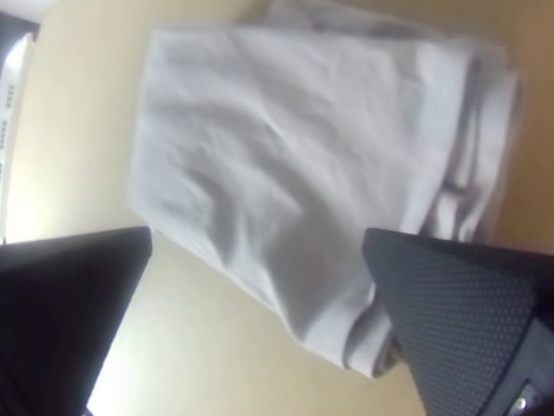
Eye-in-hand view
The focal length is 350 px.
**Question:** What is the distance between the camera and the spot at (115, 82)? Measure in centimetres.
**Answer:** About 37.4 centimetres.

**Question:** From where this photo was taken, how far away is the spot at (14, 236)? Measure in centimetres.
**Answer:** I'd say 61.4 centimetres.

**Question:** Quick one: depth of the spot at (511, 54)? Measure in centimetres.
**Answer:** 16.2 centimetres or so.

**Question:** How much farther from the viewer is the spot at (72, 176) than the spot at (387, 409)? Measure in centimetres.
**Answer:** By about 22.2 centimetres.

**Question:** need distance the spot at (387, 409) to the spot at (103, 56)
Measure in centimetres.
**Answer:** It comes to 50.6 centimetres.

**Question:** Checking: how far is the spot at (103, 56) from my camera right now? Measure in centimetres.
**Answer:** Approximately 39.7 centimetres.

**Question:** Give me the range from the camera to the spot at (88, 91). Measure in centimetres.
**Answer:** I'd estimate 41.1 centimetres.

